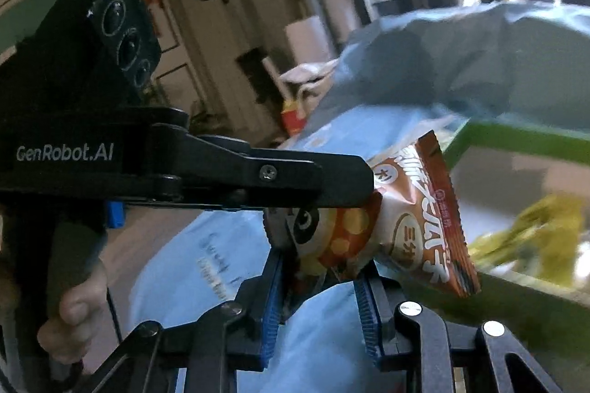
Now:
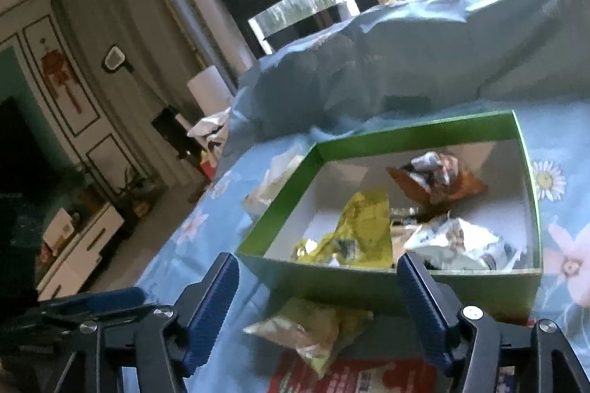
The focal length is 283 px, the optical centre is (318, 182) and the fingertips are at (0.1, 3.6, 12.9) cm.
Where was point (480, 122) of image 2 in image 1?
out of view
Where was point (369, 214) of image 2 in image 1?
[561, 225]
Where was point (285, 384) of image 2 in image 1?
out of view
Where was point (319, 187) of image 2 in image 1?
[461, 172]
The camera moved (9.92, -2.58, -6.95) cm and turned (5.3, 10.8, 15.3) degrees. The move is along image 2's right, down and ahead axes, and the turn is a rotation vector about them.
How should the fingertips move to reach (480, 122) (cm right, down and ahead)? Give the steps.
Match in image 1: out of view, so can't triangulate
Estimated depth: about 27.1 cm
Right of the camera: about 17.9 cm
Down from the camera: about -6.6 cm
Offset = (right, down, depth) - fingertips = (17.9, -6.6, 27.1) - (0.1, 3.6, 12.9) = (17.8, -10.2, 14.2) cm
Between the fingers? no
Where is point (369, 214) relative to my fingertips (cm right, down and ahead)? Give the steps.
Match in image 1: (561, 225)
Lens distortion: too large to triangulate
Estimated depth: about 24.3 cm
Right of the camera = (x - centre x) * depth / focal length = (369 - 318) * 24.3 / 283 = 4.4 cm
Down from the camera = (y - centre y) * depth / focal length = (214 - 182) * 24.3 / 283 = 2.7 cm
Offset = (right, down, depth) - fingertips = (4.4, 2.7, 24.3) - (0.1, 3.6, 12.9) = (4.3, -0.9, 11.4) cm
Between the fingers? no
